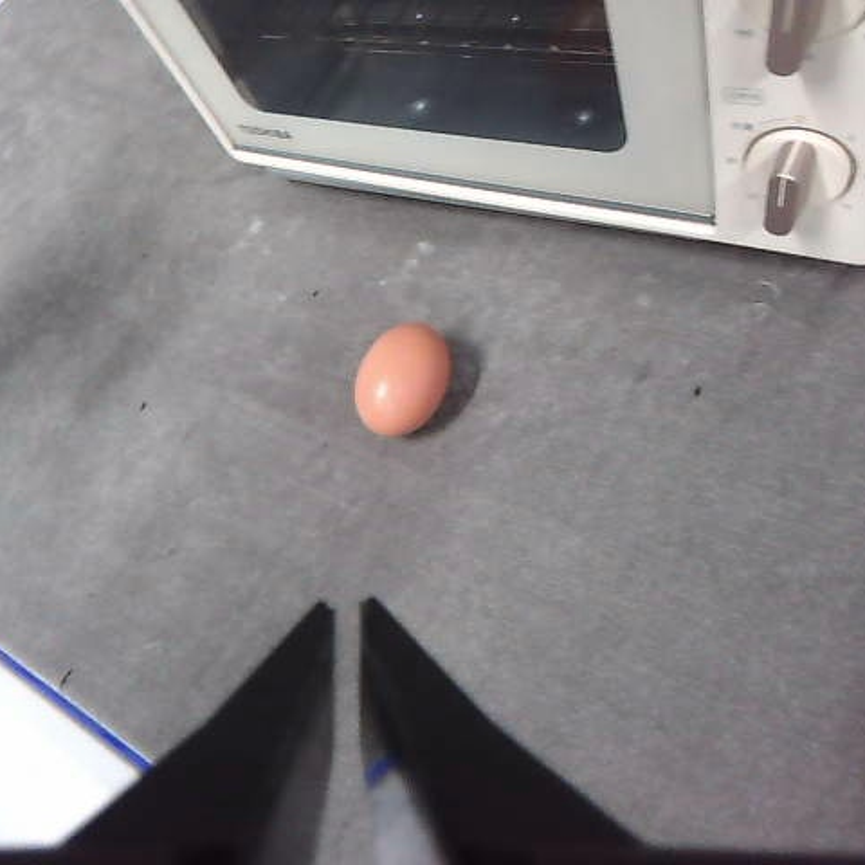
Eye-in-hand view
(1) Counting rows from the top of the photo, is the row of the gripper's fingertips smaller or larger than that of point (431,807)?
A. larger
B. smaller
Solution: B
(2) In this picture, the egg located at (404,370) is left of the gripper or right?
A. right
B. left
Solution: A
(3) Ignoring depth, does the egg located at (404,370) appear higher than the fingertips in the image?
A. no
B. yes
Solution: B
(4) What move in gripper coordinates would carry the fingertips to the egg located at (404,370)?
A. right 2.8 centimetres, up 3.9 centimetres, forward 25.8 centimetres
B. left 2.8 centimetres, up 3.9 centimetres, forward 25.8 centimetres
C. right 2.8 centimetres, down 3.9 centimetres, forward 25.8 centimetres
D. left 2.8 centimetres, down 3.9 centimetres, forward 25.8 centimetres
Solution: C
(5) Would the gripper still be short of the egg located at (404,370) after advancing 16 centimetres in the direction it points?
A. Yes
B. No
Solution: A
